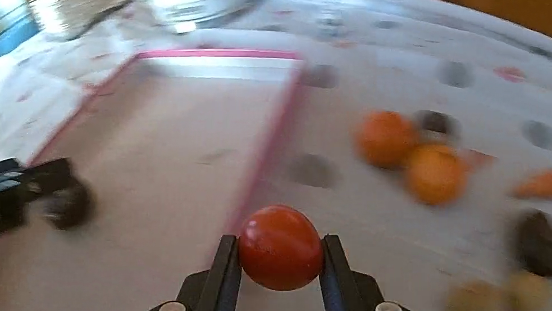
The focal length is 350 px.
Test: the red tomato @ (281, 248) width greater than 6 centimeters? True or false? False
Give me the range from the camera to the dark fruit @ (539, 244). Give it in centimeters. 15.3 centimeters
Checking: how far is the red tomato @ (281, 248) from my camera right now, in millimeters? 104 millimeters
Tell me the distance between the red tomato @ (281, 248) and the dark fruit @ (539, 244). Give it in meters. 0.160 meters
